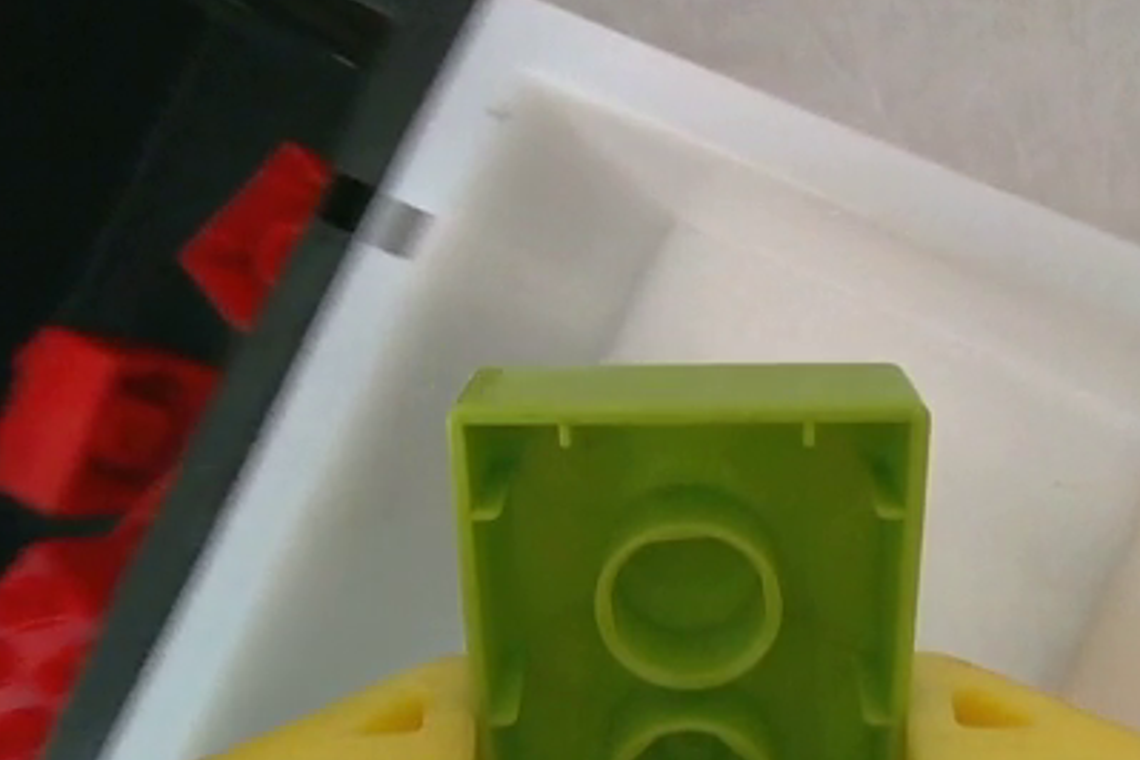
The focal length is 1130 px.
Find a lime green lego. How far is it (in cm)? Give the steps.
Position in the image: (695, 538)
Opposite edges: (475, 674), (907, 674)
Size in the image = 907 - 475 = 432 px
Actual size: about 3.0 cm
Distance from the camera = focal length * actual size / size in the image = 1130 * 3.0 / 432 = 7.8 cm
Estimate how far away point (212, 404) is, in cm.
15.1
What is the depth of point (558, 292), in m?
0.184
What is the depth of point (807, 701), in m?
0.081
